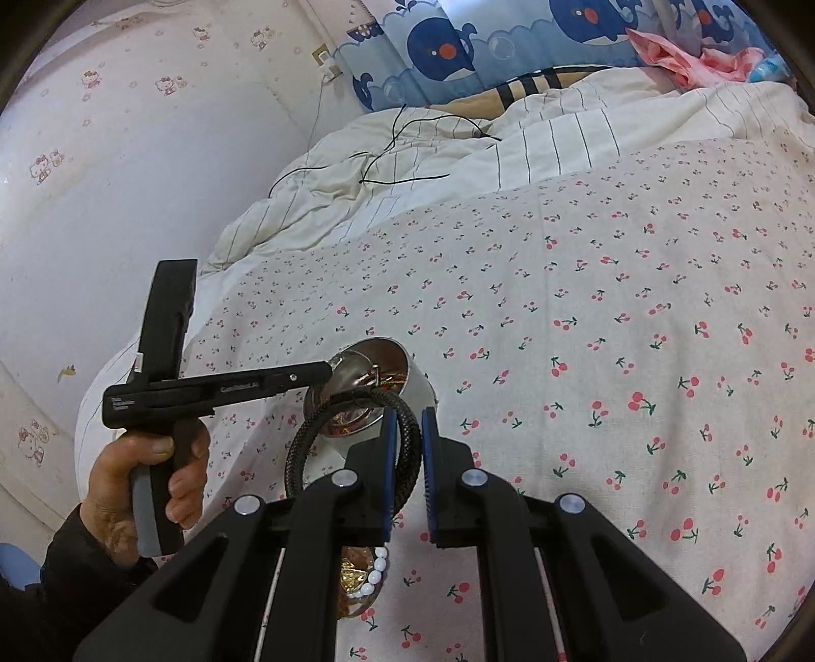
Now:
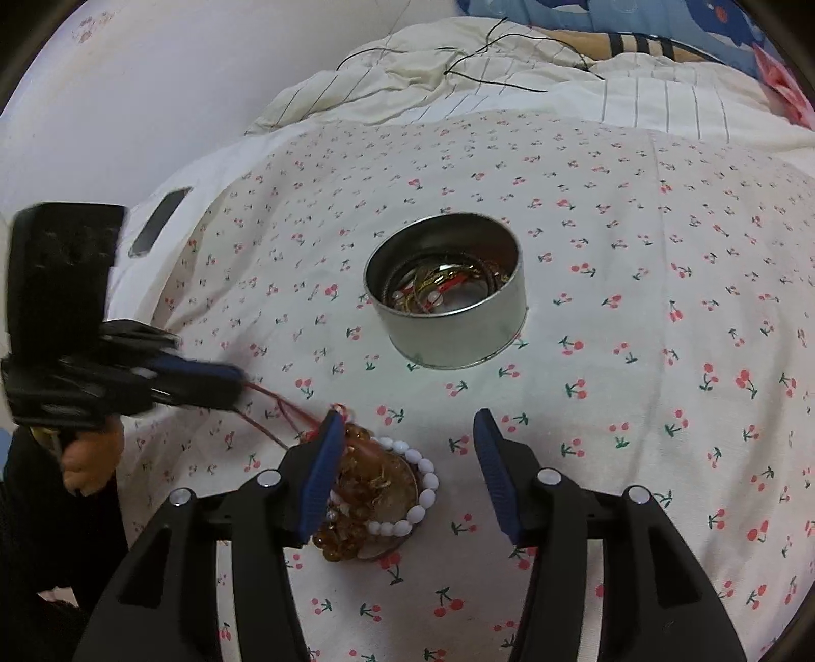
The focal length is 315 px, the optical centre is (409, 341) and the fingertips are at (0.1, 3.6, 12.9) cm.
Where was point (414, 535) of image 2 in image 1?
[380, 593]
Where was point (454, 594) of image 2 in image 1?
[413, 629]
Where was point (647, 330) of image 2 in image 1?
[530, 394]
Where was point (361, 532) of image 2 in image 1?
[340, 595]
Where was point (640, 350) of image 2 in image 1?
[523, 414]
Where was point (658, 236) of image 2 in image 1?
[542, 298]
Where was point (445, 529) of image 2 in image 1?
[400, 584]
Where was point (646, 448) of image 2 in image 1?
[540, 492]
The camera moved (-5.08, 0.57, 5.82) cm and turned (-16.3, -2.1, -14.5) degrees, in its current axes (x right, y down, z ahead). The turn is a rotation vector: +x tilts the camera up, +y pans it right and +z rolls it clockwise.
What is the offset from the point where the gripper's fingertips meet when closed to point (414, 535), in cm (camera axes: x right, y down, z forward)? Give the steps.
Match in image 1: (380, 593)
Lens distortion: too large to triangulate
Depth by eye: about 14.0 cm
Right of the camera: about 0.2 cm
Down from the camera: about 10.1 cm
From the fingertips = (right, down, depth) - fingertips = (0.2, 10.1, 14.0) - (0.1, 3.6, 12.9) = (0.1, 6.5, 1.1) cm
If I closed now, would that point be between the fingertips? no
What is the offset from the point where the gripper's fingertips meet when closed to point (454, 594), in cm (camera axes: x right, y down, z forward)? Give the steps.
Match in image 1: (413, 629)
Lens distortion: too large to triangulate
Depth by eye: about 11.1 cm
Right of the camera: about 2.1 cm
Down from the camera: about 11.9 cm
From the fingertips = (right, down, depth) - fingertips = (2.1, 11.9, 11.1) - (0.1, 3.6, 12.9) = (2.0, 8.3, -1.8) cm
If I closed now, would that point be between the fingertips? no
